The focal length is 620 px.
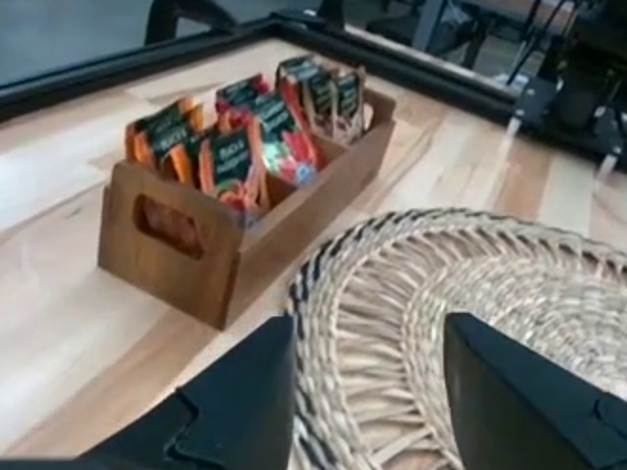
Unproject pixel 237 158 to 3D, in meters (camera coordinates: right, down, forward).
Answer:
(-0.040, -0.040, 0.322)

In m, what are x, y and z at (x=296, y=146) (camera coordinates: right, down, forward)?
(-0.011, -0.056, 0.390)

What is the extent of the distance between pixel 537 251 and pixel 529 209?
7.9 cm

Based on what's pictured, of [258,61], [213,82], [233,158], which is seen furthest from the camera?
[258,61]

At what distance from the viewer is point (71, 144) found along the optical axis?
416 mm

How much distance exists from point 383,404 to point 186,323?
103mm

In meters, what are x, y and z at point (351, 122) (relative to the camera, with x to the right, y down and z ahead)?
(0.027, -0.081, 0.440)

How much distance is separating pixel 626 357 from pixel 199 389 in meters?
0.36

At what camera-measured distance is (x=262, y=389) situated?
7.7 cm

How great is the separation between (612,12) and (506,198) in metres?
0.23

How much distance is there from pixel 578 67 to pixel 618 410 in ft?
2.14

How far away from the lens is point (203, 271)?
11.58 inches

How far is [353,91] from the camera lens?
43.6cm

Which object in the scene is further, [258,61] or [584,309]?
[258,61]

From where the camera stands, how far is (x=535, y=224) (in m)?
0.49

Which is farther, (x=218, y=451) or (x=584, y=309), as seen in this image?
(x=584, y=309)

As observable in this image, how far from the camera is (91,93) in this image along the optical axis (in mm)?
492

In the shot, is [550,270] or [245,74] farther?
[245,74]

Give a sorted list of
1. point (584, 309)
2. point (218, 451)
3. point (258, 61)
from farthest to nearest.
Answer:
point (258, 61) → point (584, 309) → point (218, 451)

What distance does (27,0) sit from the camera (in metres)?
3.02

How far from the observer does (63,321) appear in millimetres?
282

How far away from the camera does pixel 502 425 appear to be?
0.265 feet

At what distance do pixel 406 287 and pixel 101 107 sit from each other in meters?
0.28
